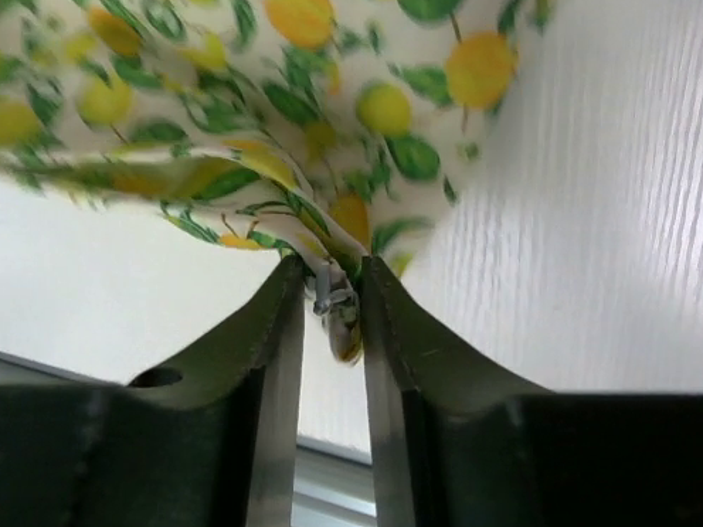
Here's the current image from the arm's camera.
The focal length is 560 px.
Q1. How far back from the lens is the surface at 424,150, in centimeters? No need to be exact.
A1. about 19 centimeters

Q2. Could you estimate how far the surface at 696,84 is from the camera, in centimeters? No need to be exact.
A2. about 18 centimeters

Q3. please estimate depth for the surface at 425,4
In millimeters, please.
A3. about 168 millimeters

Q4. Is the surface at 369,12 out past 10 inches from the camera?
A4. no

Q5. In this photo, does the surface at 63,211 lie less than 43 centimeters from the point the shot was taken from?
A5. yes

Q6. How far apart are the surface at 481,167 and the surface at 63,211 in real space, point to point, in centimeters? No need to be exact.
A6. about 23 centimeters

